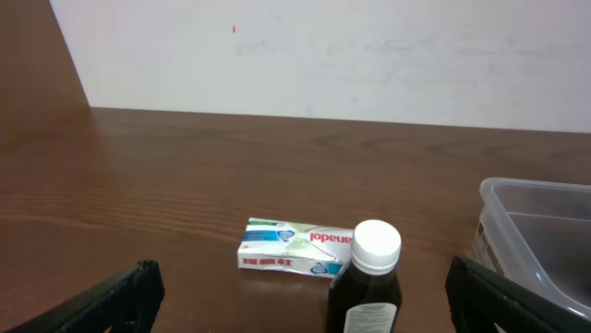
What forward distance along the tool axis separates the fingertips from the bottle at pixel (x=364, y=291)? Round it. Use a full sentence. The forward offset of the bottle at pixel (x=364, y=291) from the gripper's fingertips along the approach axis is 3 inches.
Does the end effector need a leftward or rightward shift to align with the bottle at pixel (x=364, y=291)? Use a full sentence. To line up with the bottle at pixel (x=364, y=291), the gripper must shift right.
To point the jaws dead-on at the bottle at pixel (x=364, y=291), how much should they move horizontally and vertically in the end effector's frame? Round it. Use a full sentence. To center the bottle at pixel (x=364, y=291) on the tool axis, the gripper moves 2 inches to the right and 3 inches down.
